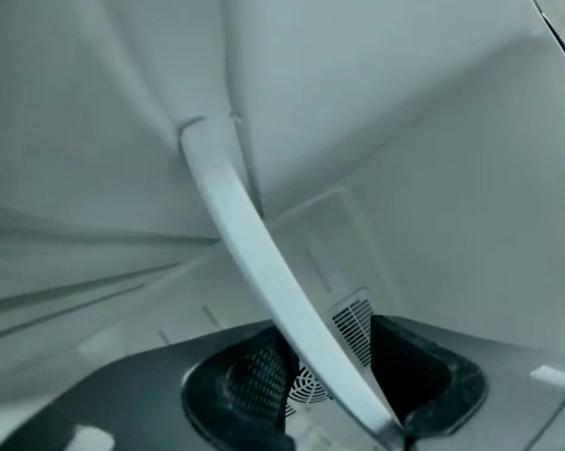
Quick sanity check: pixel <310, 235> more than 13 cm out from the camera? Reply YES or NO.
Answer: YES
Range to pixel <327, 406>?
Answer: 18.4 cm
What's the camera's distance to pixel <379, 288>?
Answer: 20.4 cm
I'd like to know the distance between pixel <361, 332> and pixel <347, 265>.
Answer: 8.8 cm
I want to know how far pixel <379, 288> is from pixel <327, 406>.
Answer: 16.3 cm
